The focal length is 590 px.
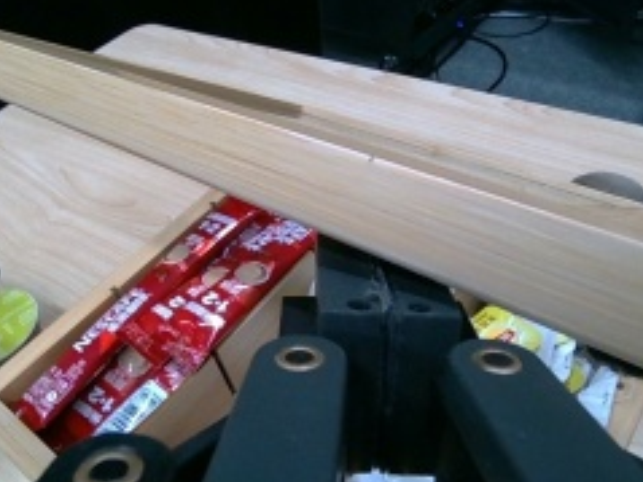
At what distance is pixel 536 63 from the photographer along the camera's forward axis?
5.489ft

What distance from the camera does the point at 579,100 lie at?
1.511 meters

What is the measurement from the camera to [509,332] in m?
0.245

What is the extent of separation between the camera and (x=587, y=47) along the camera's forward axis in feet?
5.545

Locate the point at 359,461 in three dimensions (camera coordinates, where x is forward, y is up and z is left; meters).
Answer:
(0.084, -0.032, -0.005)

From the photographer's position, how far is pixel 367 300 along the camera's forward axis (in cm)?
8.3

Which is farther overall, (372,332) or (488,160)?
(488,160)

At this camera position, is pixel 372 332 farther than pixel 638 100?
No

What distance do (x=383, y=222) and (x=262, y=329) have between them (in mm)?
186

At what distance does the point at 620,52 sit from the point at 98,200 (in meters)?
1.635

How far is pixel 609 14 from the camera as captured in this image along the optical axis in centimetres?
150.5

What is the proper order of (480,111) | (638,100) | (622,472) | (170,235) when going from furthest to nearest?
1. (638,100)
2. (480,111)
3. (170,235)
4. (622,472)

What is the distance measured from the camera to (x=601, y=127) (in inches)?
16.76

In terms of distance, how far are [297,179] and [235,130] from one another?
15 millimetres

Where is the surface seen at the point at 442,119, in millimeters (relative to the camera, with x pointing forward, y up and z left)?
(463, 95, -96)

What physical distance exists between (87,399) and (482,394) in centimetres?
24.0

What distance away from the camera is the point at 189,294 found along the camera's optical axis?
0.877ft

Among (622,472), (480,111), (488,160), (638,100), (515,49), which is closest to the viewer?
(622,472)

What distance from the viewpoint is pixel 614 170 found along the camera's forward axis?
0.392 metres

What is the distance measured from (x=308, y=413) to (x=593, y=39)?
1.936 meters

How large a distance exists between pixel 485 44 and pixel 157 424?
5.862ft

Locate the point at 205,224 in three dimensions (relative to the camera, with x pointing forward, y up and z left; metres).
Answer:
(0.299, 0.008, 0.059)
